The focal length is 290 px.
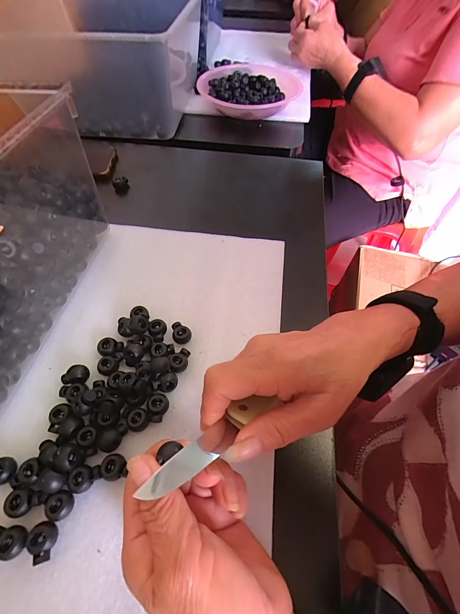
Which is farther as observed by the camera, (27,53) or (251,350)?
(27,53)

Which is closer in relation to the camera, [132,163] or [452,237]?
[132,163]

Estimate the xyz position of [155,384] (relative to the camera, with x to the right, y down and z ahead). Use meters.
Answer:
(-0.067, 0.069, 0.259)

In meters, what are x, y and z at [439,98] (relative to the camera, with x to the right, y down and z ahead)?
(0.505, -0.502, 0.694)

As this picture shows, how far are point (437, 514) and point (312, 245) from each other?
1.213ft

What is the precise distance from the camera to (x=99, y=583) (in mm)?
200

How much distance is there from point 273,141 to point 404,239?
2.574 ft

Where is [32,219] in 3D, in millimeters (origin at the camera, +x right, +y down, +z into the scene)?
(-192, -85, 281)

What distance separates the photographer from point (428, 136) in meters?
0.708

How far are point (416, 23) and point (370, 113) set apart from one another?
0.306m

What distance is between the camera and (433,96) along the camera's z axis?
69.7 cm

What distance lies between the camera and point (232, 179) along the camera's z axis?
51.4cm

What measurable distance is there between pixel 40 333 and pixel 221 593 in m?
0.270

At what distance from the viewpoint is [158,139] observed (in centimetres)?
60.2

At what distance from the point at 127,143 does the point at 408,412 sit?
2.202 ft

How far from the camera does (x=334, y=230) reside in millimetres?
939

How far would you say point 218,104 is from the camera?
64.8cm

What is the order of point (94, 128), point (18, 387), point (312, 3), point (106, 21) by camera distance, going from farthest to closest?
point (312, 3), point (106, 21), point (94, 128), point (18, 387)

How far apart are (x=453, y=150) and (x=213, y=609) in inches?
47.07

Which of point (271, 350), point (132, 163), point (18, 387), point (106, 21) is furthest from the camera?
point (106, 21)

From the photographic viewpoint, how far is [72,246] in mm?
324

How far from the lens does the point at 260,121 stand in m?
0.686

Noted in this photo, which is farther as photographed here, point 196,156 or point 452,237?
point 452,237
